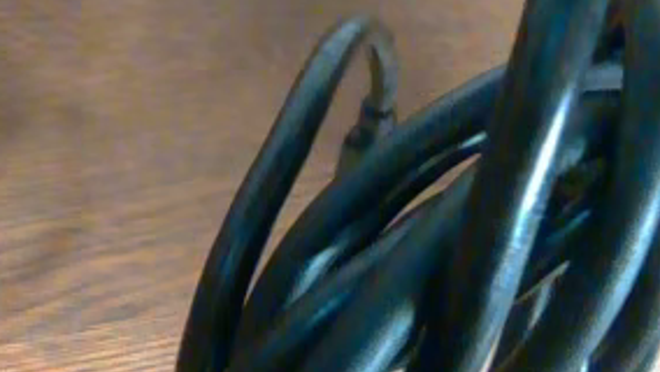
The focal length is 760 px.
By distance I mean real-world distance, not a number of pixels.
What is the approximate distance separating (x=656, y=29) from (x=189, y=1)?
0.203 m

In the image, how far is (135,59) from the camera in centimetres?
25.0

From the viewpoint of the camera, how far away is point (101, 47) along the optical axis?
0.245 m

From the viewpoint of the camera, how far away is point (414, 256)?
0.079 m

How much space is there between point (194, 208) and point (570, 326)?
182 mm

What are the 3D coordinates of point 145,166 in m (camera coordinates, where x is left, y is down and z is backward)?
(0.062, -0.007, -0.247)

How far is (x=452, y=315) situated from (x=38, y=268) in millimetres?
179

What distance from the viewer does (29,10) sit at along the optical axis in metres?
0.234

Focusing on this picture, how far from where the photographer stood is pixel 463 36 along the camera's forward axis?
1.069 feet

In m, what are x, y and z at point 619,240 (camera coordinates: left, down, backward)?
(-0.030, 0.006, -0.083)

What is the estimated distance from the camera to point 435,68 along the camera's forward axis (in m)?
0.315

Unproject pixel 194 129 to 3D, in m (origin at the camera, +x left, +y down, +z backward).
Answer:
(0.048, -0.020, -0.258)

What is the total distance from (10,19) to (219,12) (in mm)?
74

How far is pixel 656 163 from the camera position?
8.2 centimetres

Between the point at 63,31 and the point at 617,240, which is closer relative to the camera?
the point at 617,240

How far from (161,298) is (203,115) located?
0.065 meters

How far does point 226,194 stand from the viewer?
26.1 centimetres

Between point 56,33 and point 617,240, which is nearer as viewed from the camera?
point 617,240

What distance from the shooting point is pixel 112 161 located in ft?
0.791
